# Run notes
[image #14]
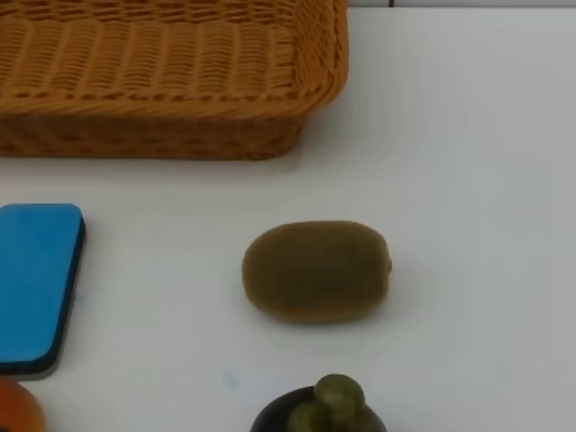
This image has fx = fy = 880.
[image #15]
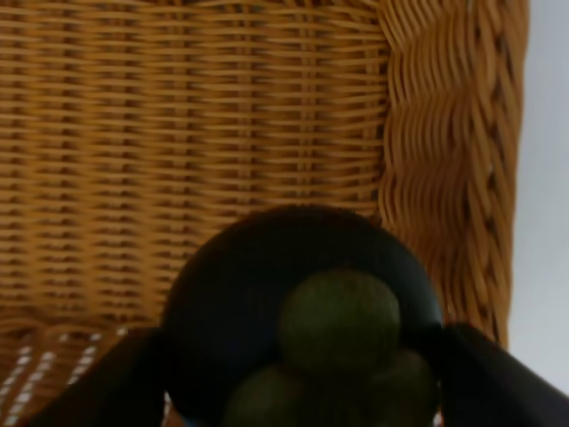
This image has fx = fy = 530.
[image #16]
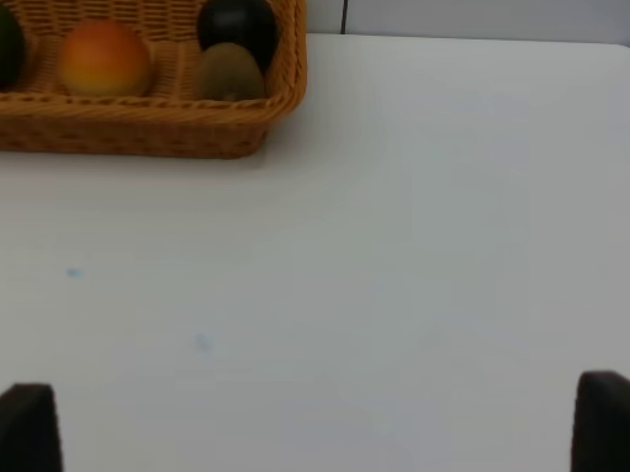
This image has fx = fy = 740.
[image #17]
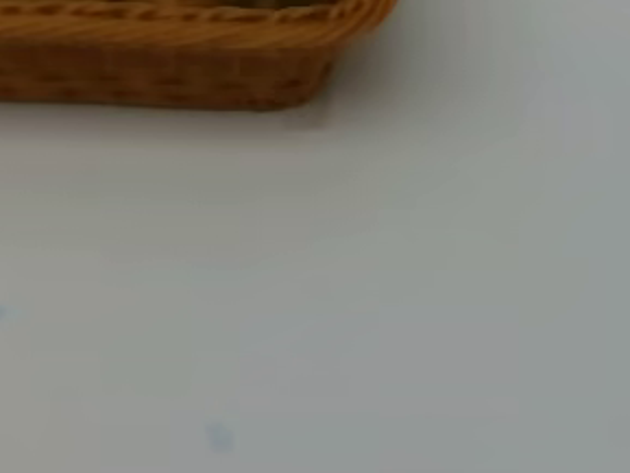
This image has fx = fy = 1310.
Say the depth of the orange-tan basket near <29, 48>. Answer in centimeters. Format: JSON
{"answer_cm": 46.7}

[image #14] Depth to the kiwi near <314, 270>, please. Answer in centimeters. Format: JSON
{"answer_cm": 45.2}

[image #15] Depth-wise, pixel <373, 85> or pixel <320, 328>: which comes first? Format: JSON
{"answer": "pixel <320, 328>"}

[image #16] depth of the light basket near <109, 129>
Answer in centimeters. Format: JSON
{"answer_cm": 46.7}

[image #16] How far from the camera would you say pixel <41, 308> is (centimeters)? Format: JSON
{"answer_cm": 41.9}

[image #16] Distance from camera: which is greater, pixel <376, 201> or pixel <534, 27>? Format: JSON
{"answer": "pixel <534, 27>"}

